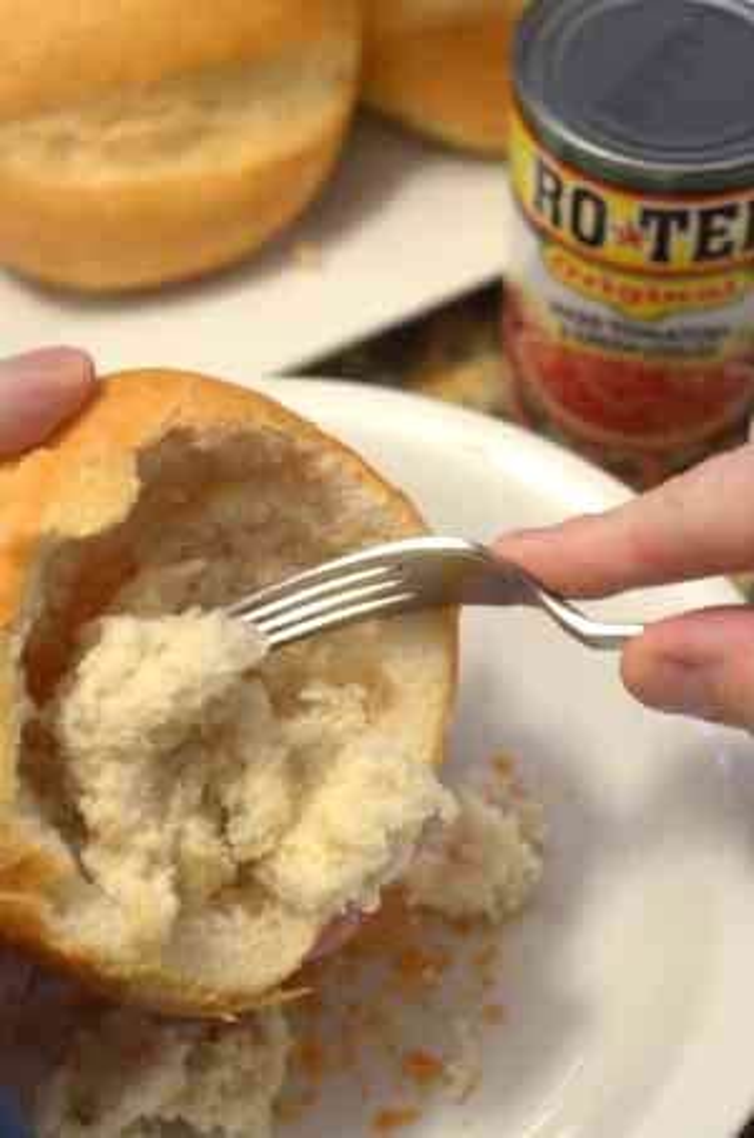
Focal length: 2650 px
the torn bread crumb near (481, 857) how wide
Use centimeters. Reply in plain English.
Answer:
Close to 2.3 cm.
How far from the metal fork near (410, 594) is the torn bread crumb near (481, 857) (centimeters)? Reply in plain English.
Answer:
Close to 7.0 cm.
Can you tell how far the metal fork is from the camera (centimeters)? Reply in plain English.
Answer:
It's about 52.7 cm away.
